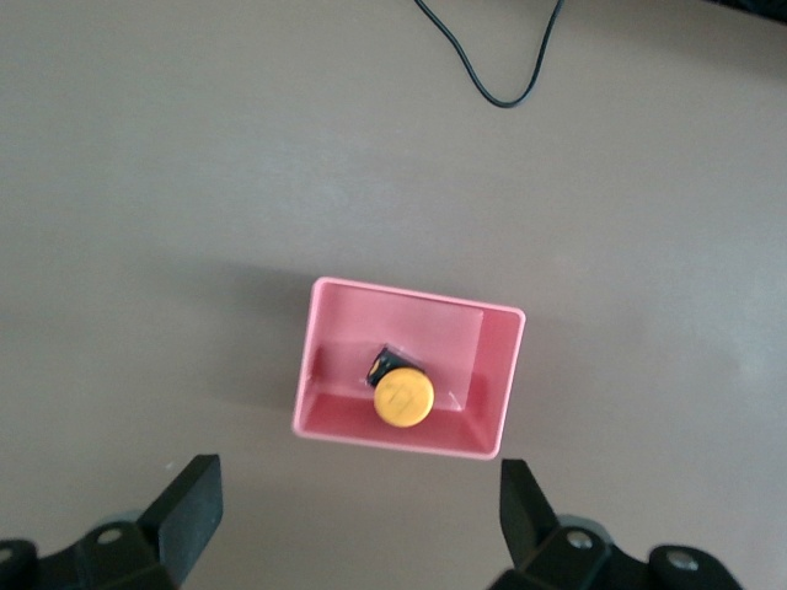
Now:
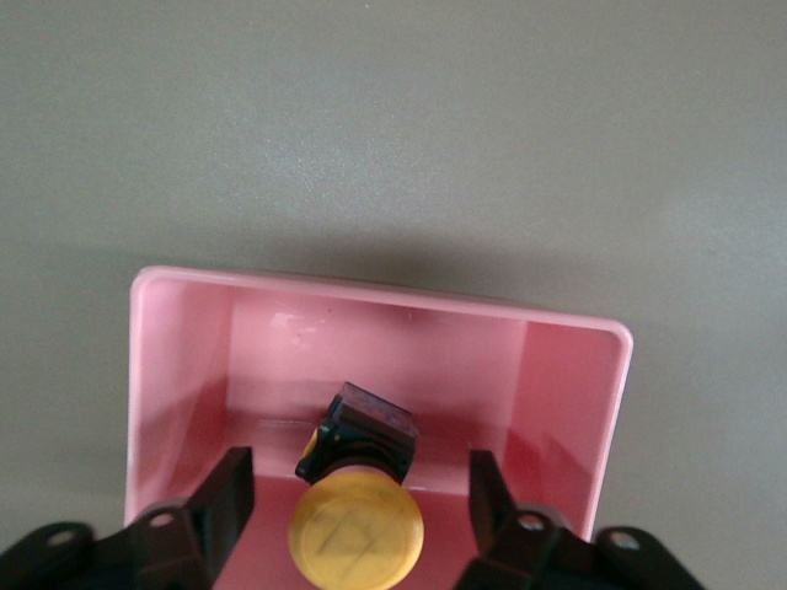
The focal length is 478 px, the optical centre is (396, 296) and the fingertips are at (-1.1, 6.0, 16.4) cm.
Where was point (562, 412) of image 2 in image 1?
[496, 357]
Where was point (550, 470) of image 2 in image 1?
[489, 389]
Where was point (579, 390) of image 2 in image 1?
[502, 344]
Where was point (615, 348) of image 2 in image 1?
[518, 321]
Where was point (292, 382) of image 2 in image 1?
[357, 343]
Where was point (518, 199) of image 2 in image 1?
[480, 250]
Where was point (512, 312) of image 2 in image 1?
[473, 303]
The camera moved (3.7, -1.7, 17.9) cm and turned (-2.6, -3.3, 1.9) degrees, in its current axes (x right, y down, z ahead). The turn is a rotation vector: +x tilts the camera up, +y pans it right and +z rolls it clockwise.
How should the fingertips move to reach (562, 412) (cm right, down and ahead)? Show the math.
Match in image 1: (496, 357)
Lens distortion: small
Corrected for the turn = (496, 357) rotated by (2.6, 3.3, -1.9) degrees = (526, 332)
Parallax in y = 332 − 412 = -80 px
Pixels from centre = 332 − 296 = 36 px
Depth = (focal length × move down − pixels from centre × move ahead) ÷ parallax = (478 × (-1.7) − 36 × 17.9) ÷ (-80) = (-812.6 − 644.4) ÷ (-80) = -1457 ÷ (-80) = 18.2 cm
Right of the camera = (x − centre x) × depth ÷ focal length = (562 − 396) × 18.2 ÷ 478 = 6.3 cm
Down from the camera = (y − centre y) × depth ÷ focal length = (412 − 296) × 18.2 ÷ 478 = 4.4 cm
Offset = (right, down, depth) − fingertips = (6.3, 4.4, 18.2) − (-1.1, 6.0, 16.4) = (7.4, -1.6, 1.8) cm
Between the fingers? no
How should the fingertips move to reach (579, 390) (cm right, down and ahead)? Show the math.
Match in image 1: (502, 344)
Lens distortion: small
Corrected for the turn = (502, 344) rotated by (2.6, 3.3, -1.9) degrees = (532, 319)
Parallax in y = 319 − 390 = -71 px
Pixels from centre = 319 − 296 = 23 px
Depth = (focal length × move down − pixels from centre × move ahead) ÷ parallax = (478 × (-1.7) − 23 × 17.9) ÷ (-71) = (-812.6 − 411.7) ÷ (-71) = -1224.3 ÷ (-71) = 17.2 cm
Right of the camera = (x − centre x) × depth ÷ focal length = (579 − 396) × 17.2 ÷ 478 = 6.6 cm
Down from the camera = (y − centre y) × depth ÷ focal length = (390 − 296) × 17.2 ÷ 478 = 3.4 cm
Offset = (right, down, depth) − fingertips = (6.6, 3.4, 17.2) − (-1.1, 6.0, 16.4) = (7.7, -2.6, 0.8) cm
Between the fingers? no
